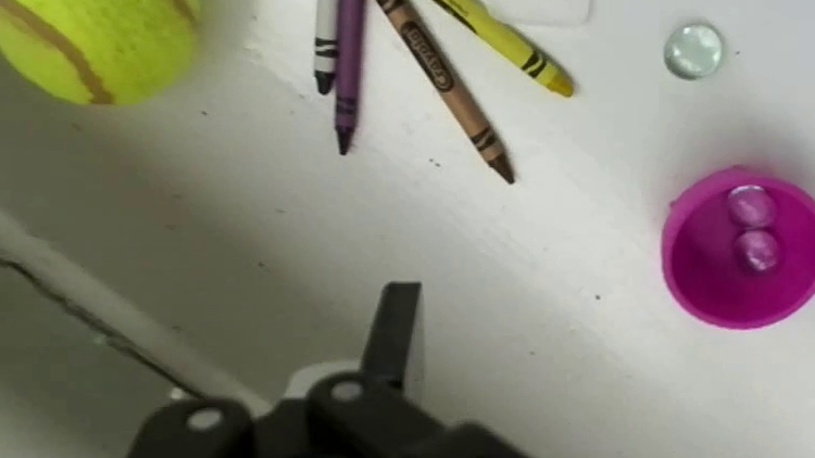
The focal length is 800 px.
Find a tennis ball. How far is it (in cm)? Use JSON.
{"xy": [92, 5], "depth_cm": 24.3}
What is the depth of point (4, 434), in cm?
38.2
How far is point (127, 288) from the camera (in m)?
0.345
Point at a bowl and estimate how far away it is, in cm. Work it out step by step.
Location: (707, 258)
Opposite edges: (721, 327), (769, 175)
Span in pixels = √((769 − 721)² + (327 − 175)²) = 159 px
Physical span ≈ 6.0 cm
Depth = focal length × physical span ÷ span in pixels = 800 × 6.0 ÷ 159 = 30.2 cm
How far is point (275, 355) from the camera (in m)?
0.352
